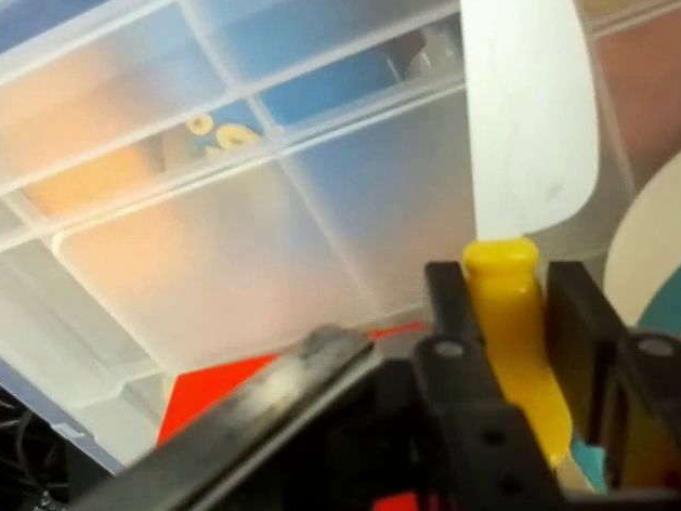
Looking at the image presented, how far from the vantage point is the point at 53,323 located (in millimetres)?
275

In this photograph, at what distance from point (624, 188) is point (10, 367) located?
0.716 ft

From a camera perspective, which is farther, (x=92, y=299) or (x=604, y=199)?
(x=92, y=299)

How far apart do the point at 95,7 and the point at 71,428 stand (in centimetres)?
18.1

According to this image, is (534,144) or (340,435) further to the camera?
(534,144)

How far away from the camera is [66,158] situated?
0.225 meters

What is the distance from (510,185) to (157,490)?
0.099 m

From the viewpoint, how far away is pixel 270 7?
0.631 ft

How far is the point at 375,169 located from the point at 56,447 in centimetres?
35.9

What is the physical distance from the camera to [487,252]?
0.547 feet

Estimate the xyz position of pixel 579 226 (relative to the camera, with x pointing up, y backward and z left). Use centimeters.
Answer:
(0.9, -23.5, -7.2)

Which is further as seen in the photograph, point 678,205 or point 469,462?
point 678,205

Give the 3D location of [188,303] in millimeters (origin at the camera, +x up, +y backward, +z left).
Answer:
(-16, -266, 50)

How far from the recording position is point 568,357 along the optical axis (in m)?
0.149

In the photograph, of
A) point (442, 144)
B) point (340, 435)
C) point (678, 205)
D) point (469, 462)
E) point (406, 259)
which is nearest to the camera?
point (469, 462)

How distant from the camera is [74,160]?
0.739 feet

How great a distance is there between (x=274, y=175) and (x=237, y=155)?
12 millimetres

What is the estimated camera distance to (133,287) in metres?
0.262

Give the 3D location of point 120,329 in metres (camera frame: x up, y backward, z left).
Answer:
(-0.025, -0.276, 0.075)

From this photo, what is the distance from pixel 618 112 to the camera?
8.23 inches

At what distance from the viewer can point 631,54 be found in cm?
19.8

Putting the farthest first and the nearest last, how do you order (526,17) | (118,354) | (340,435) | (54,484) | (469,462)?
(54,484) → (118,354) → (526,17) → (340,435) → (469,462)
